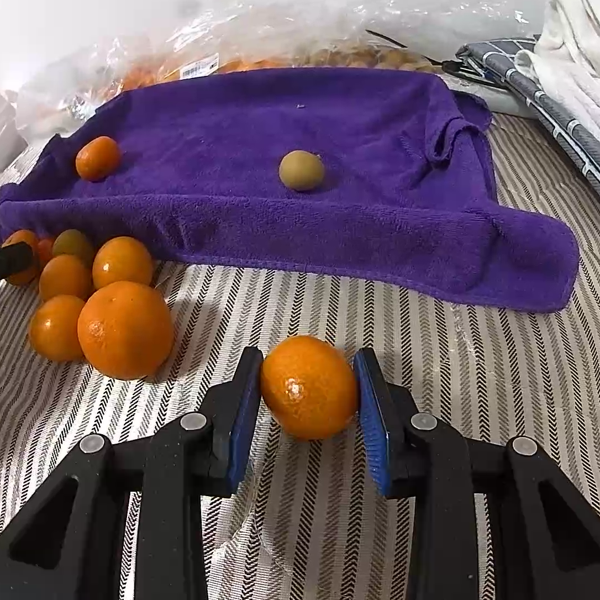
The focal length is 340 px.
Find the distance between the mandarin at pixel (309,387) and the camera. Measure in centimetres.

That's 9.4 centimetres.

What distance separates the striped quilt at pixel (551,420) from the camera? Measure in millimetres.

The striped quilt at pixel (551,420) sits about 100 millimetres away.

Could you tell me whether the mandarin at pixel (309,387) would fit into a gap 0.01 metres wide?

No

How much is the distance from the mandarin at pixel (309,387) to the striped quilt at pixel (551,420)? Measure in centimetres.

They're about 10.0 centimetres apart.

